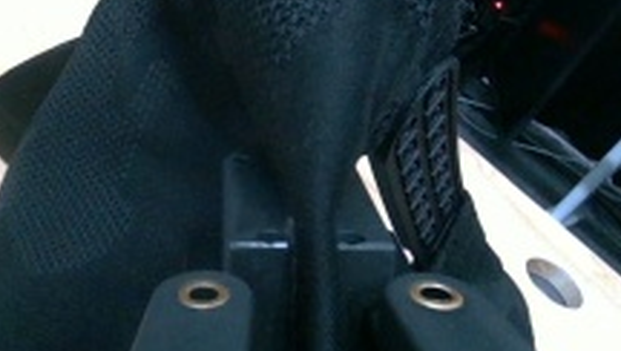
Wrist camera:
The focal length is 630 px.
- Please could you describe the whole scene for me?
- A dark, textured fabric item fills most of the view, with a ridged black piece on its right side and two gripper fingers at the bottom edge. It appears to rest on a pale, wood-like surface. Cables and a small red light can be seen in the dark area at the upper right.
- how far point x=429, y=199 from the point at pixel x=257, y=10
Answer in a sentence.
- The segment joining point x=429, y=199 and the point at pixel x=257, y=10 has a length of 51 mm.
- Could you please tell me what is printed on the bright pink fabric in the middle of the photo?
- The fabric is black, not pink.
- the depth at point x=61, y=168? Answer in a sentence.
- The scene depth at point x=61, y=168 is 108 mm.
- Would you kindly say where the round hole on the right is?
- The round hole is in the pale, wood-like surface, next to the dark fabric item.
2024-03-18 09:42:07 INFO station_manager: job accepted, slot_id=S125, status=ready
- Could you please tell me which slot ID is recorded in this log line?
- The recorded slot ID is S125.
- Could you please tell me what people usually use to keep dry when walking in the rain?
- An umbrella or a raincoat.
